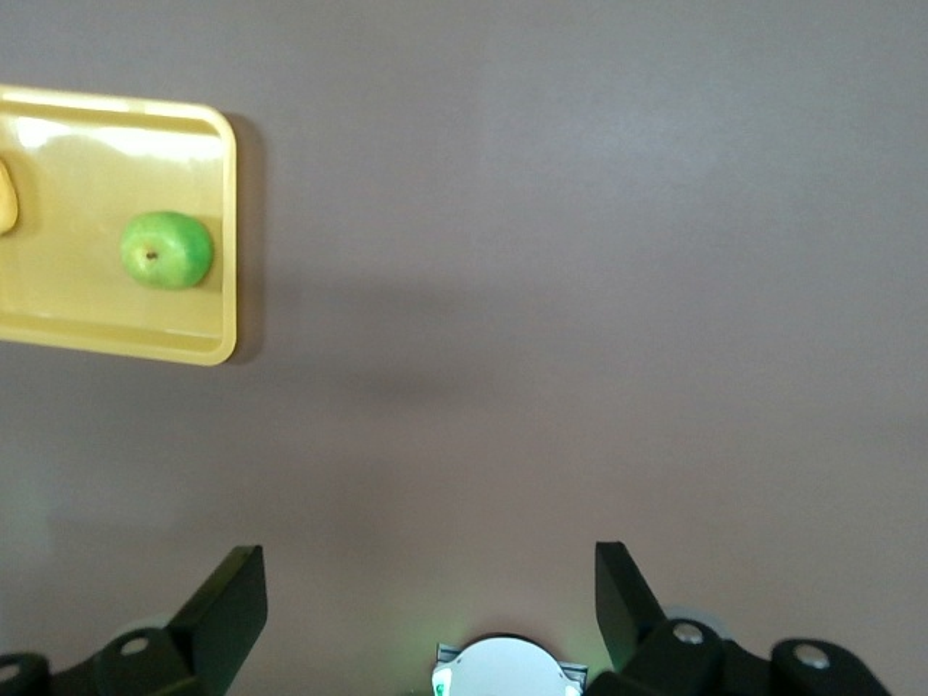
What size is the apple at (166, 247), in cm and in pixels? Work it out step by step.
Physical span ≈ 7.2 cm
Edge pixels: (166, 212), (166, 287)
Span in the image = 287 - 212 = 75 px
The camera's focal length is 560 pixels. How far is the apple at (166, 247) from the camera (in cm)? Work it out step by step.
Distance from the camera = focal length * physical span / span in the image = 560 * 7.2 / 75 = 53.8 cm
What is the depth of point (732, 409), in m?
0.581
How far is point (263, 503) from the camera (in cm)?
67.3
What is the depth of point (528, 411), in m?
0.606
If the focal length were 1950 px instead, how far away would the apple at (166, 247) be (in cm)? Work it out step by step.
Distance from the camera = focal length * physical span / span in the image = 1950 * 7.2 / 75 = 187.2 cm
